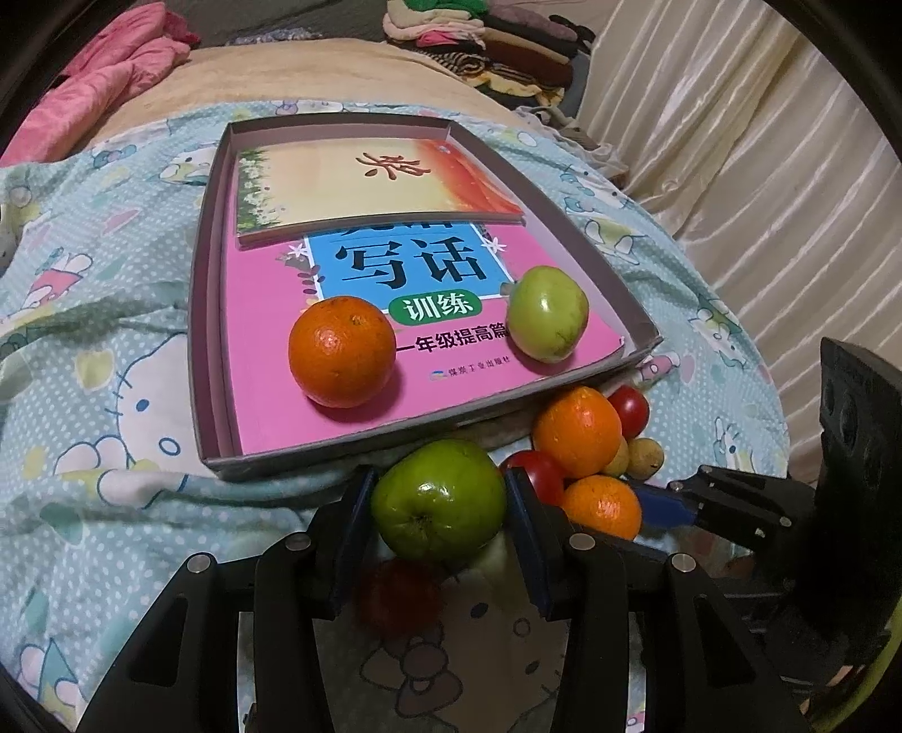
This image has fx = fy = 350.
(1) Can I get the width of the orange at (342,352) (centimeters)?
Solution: 3.8 cm
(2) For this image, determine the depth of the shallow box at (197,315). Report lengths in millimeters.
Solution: 110 mm
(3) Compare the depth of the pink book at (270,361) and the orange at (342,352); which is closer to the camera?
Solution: The orange
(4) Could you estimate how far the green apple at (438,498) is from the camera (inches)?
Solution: 3.8 in
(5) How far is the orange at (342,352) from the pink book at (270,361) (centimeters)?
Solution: 4.7 cm
